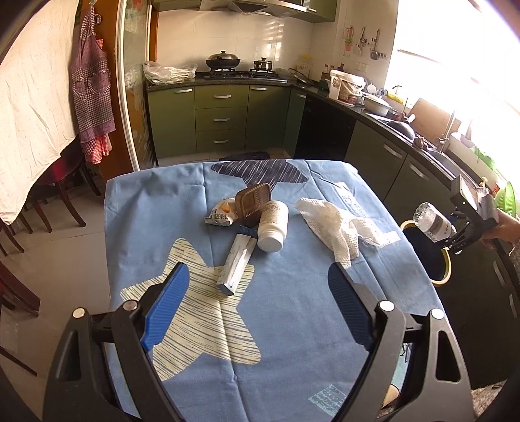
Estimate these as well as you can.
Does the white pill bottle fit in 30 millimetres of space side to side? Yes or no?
No
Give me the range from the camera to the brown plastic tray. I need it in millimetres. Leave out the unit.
342
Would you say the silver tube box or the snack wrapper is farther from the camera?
snack wrapper
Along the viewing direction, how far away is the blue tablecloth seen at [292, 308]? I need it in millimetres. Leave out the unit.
257
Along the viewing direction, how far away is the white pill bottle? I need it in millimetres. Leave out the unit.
304
